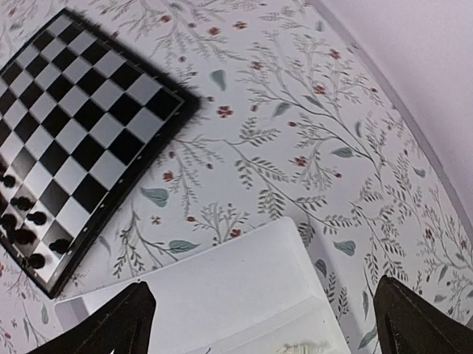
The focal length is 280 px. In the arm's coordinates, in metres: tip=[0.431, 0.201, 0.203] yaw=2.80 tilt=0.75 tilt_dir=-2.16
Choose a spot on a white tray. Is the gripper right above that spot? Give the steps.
White tray: at (247, 295)
Spot straight below the gripper: (222, 259)
Error right in the picture ≈ 0.026 m
Error up in the picture ≈ -0.040 m
Picture right, in the arm's axes = (cos(yaw), sin(yaw)) = (cos(2.80), sin(2.80)) = (-0.942, 0.335)
Picture up, in the arm's axes = (-sin(yaw), cos(yaw)) = (-0.335, -0.942)
Move = error right × picture right + error up × picture up = 0.026 × (-0.942, 0.335) + (-0.040) × (-0.335, -0.942) = (-0.011, 0.046) m
New position = tip + move = (0.431, 0.201) + (-0.011, 0.046) = (0.420, 0.247) m
Distance to move = √((-0.011)² + 0.046²) = 0.047 m
Lined up (within 0.02 m)? 0.047 ≥ 0.02, so no
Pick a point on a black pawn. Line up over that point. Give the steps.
Black pawn: at (38, 217)
Spot straight below the gripper: (222, 259)
Error right in the picture ≈ -0.207 m
Error up in the picture ≈ 0.033 m
Picture right, in the arm's axes = (cos(yaw), sin(yaw)) = (cos(2.80), sin(2.80)) = (-0.942, 0.335)
Picture up, in the arm's axes = (-sin(yaw), cos(yaw)) = (-0.335, -0.942)
Move = error right × picture right + error up × picture up = -0.207 × (-0.942, 0.335) + 0.033 × (-0.335, -0.942) = (0.184, -0.100) m
New position = tip + move = (0.431, 0.201) + (0.184, -0.100) = (0.615, 0.101) m
Distance to move = √(0.184² + (-0.100)²) = 0.209 m
Already lined up (within 0.02 m)? 0.209 ≥ 0.02, so no
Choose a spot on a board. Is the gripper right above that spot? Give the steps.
Board: at (90, 113)
Spot straight below the gripper: (222, 259)
Error right in the picture ≈ -0.156 m
Error up in the picture ≈ 0.155 m
Picture right, in the arm's axes = (cos(yaw), sin(yaw)) = (cos(2.80), sin(2.80)) = (-0.942, 0.335)
Picture up, in the arm's axes = (-sin(yaw), cos(yaw)) = (-0.335, -0.942)
Move = error right × picture right + error up × picture up = -0.156 × (-0.942, 0.335) + 0.155 × (-0.335, -0.942) = (0.095, -0.198) m
New position = tip + move = (0.431, 0.201) + (0.095, -0.198) = (0.526, 0.003) m
Distance to move = √(0.095² + (-0.198)²) = 0.220 m
Lined up (within 0.02 m)? 0.220 ≥ 0.02, so no
